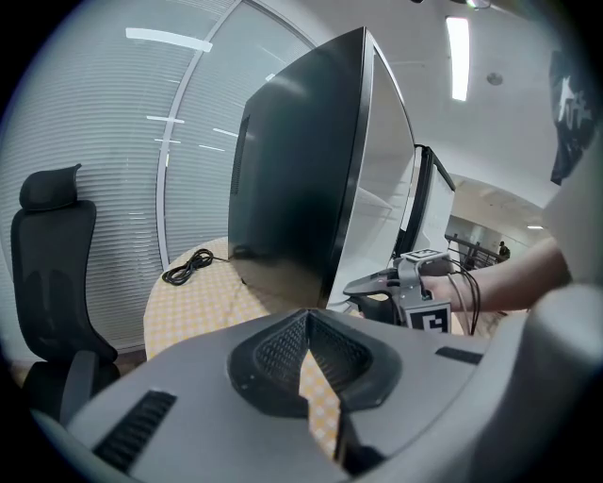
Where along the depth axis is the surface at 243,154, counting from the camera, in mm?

280 millimeters

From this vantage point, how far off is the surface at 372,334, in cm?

6.5 centimeters

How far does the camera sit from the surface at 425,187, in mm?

353 millimeters

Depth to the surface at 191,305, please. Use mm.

232 millimeters

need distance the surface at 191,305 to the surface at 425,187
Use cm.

69.3 centimeters

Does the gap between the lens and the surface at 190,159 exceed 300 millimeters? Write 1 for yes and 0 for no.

1

